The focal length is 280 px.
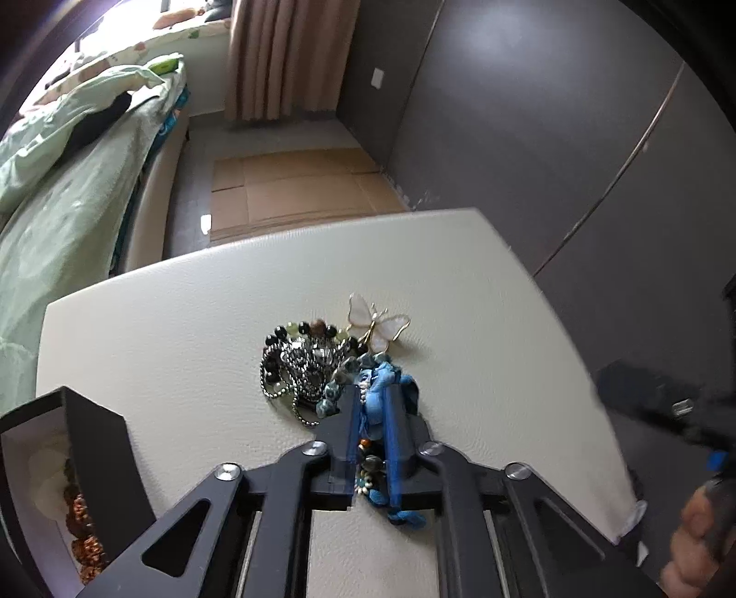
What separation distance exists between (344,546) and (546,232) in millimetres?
637

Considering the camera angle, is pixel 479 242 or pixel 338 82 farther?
pixel 338 82

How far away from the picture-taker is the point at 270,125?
44.88 inches

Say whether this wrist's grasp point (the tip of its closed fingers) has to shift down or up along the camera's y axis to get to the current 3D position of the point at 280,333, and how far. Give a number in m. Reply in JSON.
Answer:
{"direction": "up", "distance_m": 0.027}

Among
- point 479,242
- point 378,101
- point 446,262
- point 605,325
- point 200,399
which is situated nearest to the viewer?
point 200,399

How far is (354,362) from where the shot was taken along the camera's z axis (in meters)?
0.152

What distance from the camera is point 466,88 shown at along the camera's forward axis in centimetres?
54.1

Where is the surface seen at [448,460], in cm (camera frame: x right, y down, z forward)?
(2.3, 4.1, 7.3)

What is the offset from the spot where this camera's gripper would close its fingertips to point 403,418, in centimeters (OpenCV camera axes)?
(1.2, 0.0, -3.5)

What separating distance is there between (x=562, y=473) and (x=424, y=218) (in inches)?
9.48

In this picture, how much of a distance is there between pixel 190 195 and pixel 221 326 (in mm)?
956

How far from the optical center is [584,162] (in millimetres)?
363

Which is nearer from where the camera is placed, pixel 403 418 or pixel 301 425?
pixel 403 418

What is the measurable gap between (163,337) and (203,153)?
125.5 centimetres

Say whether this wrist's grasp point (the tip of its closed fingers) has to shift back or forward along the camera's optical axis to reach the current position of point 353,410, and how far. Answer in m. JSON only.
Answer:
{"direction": "back", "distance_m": 0.026}

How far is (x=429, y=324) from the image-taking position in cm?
18.7

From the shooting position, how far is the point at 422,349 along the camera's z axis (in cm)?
17.7

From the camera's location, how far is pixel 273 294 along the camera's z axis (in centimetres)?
17.4

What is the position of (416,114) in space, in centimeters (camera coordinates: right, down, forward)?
(15.1, -68.3, 75.5)

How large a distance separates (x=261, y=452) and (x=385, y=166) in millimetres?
1127

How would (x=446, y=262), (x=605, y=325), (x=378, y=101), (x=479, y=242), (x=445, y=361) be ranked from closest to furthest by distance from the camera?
(x=445, y=361) < (x=446, y=262) < (x=479, y=242) < (x=605, y=325) < (x=378, y=101)

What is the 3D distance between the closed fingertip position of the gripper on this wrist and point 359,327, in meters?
0.051

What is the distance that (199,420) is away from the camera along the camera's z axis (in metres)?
0.125

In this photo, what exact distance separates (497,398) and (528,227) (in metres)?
0.535

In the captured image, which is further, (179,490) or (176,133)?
(176,133)

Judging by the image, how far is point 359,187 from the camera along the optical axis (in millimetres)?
967

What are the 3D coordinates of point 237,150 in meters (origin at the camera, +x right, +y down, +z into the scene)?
(-0.583, -0.744, 0.981)
